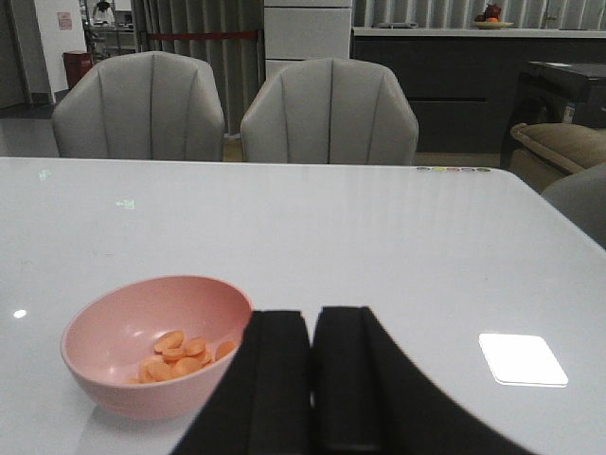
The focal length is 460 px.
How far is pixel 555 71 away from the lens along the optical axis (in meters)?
1.675

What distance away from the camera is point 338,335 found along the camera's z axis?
108 mm

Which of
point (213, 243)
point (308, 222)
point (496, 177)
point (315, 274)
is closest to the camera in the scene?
point (315, 274)

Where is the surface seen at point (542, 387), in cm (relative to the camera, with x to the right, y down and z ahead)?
(18.5, 13.3, 36.7)

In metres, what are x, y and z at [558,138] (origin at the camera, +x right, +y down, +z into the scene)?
(0.720, -0.226, 1.340)

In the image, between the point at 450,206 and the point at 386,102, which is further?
the point at 386,102

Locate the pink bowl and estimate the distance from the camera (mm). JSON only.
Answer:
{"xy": [115, 326], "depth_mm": 381}

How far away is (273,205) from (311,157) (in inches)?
22.98

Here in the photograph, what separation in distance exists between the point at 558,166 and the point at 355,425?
139.2 centimetres

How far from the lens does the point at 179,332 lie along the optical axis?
15.89 inches

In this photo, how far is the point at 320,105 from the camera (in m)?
1.258

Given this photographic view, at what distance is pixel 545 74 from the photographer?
1.728 m

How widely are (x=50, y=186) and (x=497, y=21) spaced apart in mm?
2629

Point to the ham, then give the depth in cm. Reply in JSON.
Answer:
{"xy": [179, 354], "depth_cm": 37.9}

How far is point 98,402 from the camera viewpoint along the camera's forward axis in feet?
1.014

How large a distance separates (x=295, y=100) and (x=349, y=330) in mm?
1184

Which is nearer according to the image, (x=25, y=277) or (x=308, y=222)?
(x=25, y=277)

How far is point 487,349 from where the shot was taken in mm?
408

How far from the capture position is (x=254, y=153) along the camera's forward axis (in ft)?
3.920
